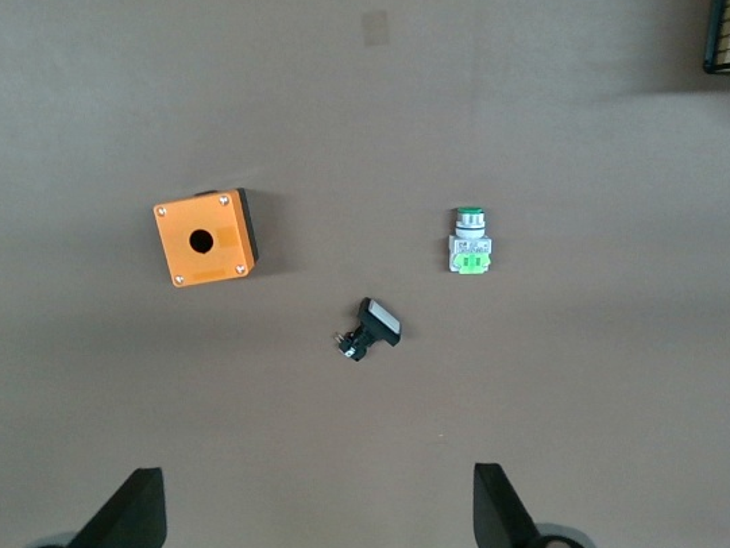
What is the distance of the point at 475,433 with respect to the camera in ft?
1.96

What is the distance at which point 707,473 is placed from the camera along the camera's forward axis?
0.62 m

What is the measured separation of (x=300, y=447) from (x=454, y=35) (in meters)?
0.46

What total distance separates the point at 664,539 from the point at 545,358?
297mm

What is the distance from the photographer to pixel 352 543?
630 millimetres

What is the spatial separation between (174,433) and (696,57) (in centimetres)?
66.4

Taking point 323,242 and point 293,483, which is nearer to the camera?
point 323,242

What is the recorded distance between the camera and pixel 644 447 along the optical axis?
1.993 ft

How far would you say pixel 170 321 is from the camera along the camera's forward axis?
55.1 cm

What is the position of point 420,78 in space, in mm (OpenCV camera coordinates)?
(52, -185, 498)

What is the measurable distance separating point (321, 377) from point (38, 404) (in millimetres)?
318

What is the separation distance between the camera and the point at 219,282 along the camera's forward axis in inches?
21.33

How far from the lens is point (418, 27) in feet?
1.60

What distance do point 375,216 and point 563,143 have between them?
0.20 metres

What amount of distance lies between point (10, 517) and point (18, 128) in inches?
17.83

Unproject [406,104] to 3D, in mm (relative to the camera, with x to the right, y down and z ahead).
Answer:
(40, -162, 504)

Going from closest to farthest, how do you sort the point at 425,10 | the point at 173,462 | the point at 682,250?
the point at 425,10, the point at 682,250, the point at 173,462

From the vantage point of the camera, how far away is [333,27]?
484mm

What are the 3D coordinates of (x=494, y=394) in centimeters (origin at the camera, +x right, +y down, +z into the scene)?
(14.4, 13.5, 58.5)

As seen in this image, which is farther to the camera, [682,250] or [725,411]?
[725,411]

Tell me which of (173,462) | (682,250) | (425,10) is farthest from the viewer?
(173,462)

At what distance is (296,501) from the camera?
0.61m

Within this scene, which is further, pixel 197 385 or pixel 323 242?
pixel 197 385
